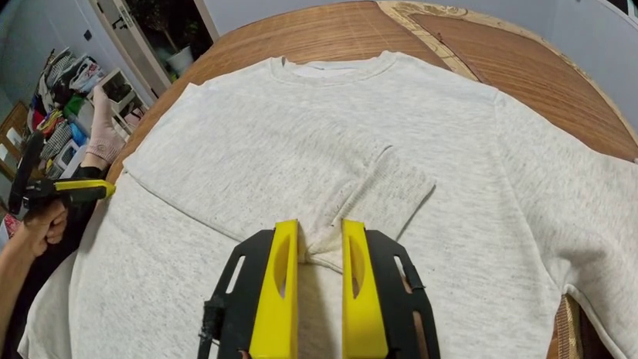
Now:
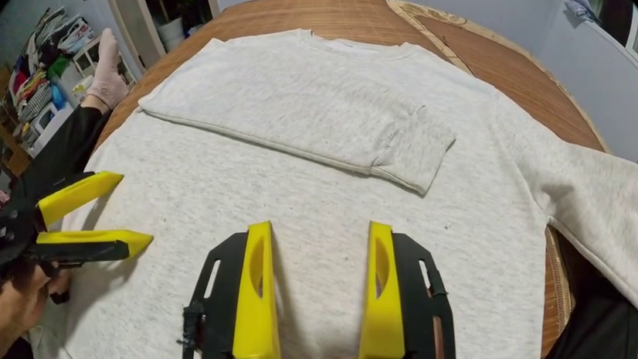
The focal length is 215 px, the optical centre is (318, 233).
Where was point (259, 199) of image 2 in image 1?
[198, 289]
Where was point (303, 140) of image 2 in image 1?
[239, 218]
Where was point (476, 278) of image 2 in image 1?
out of view
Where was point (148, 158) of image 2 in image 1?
[127, 229]
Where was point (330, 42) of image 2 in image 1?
[300, 69]
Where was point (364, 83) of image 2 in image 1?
[317, 125]
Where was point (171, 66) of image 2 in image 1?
[157, 116]
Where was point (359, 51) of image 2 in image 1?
[330, 74]
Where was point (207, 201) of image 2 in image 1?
[161, 285]
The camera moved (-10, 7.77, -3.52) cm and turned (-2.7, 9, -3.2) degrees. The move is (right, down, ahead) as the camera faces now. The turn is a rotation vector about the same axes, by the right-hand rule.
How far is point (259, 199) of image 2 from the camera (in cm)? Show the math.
Match in image 1: (198, 289)
Lens distortion: too large to triangulate
Depth by eye ≈ 21.9 cm
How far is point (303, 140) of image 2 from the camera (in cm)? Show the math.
Match in image 1: (239, 218)
Lens distortion: small
Corrected for the turn = (239, 218) rotated by (2.7, -9, 3.2) degrees = (199, 201)
Disparity in x = 199 - 303 = -104 px
Pixels from centre = 199 - 318 = -119 px
Depth = (focal length · move right - pixels from centre · move ahead) / disparity = (215 · (-10) - (-119) · (-3.52)) / (-104) = (-2150 - 418.88) / (-104) = -2568.88 / (-104) = 24.7 cm
